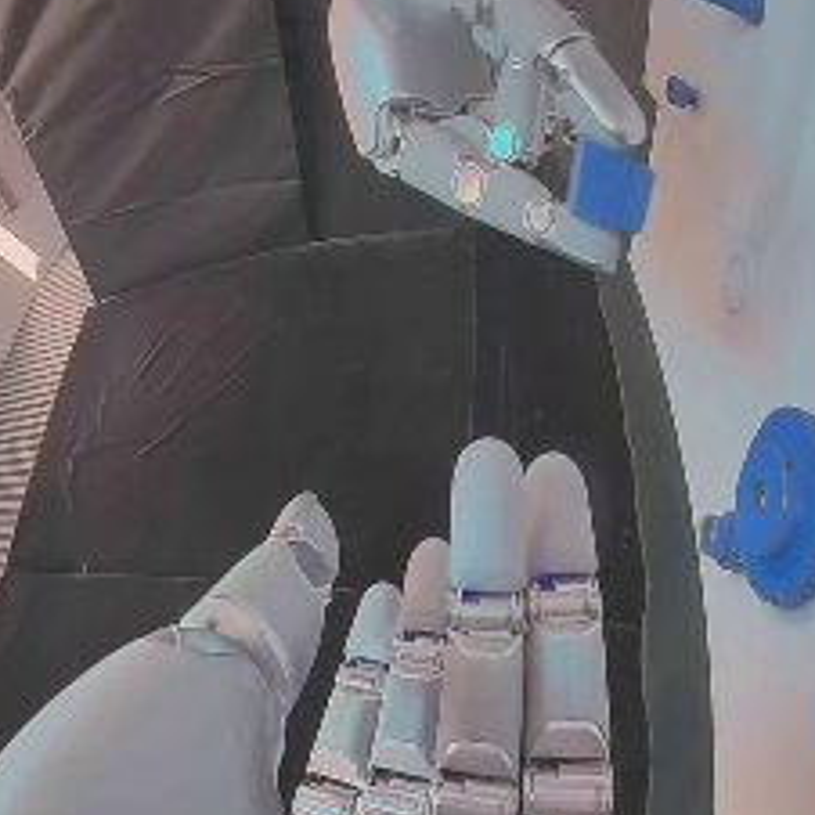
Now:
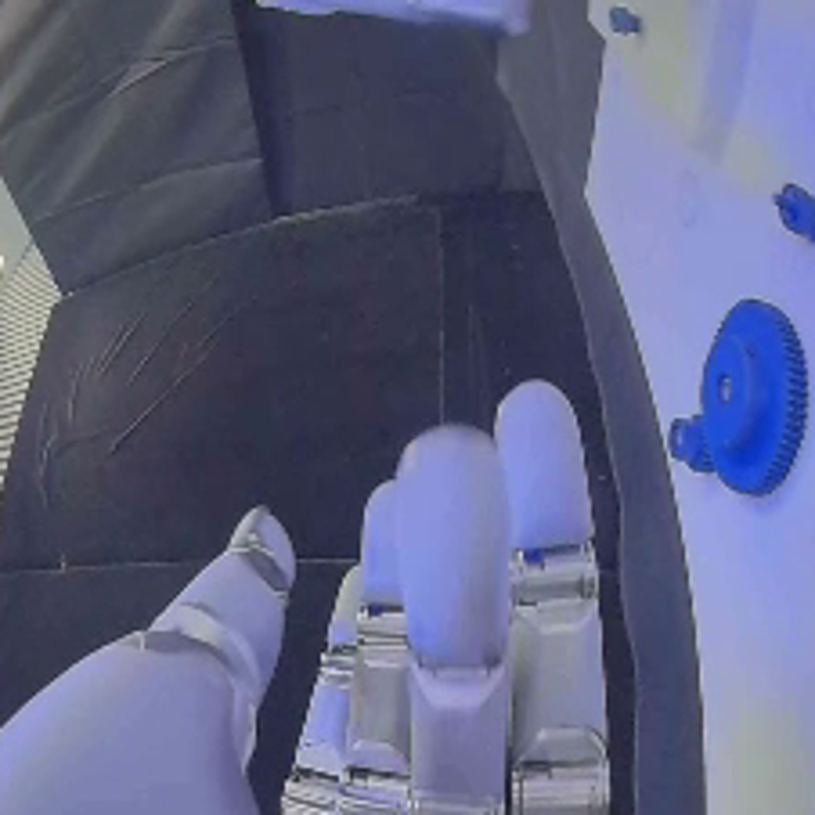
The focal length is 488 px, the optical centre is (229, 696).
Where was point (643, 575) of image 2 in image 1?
[662, 658]
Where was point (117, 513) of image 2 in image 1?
[141, 526]
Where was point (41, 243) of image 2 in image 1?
[77, 247]
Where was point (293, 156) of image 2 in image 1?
[334, 180]
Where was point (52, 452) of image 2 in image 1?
[79, 457]
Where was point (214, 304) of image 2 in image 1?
[248, 323]
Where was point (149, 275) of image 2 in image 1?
[184, 288]
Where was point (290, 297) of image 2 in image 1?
[324, 322]
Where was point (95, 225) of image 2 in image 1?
[133, 233]
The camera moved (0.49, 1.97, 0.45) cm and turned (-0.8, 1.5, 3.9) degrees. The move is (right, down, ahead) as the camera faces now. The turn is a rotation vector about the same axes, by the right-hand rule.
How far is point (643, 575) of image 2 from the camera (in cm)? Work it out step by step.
In image 1: (662, 658)
Lens distortion: too large to triangulate
Depth by eye ≈ 23.2 cm
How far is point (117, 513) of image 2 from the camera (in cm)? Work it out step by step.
In image 1: (141, 526)
Lens distortion: too large to triangulate
Depth by eye ≈ 99.8 cm
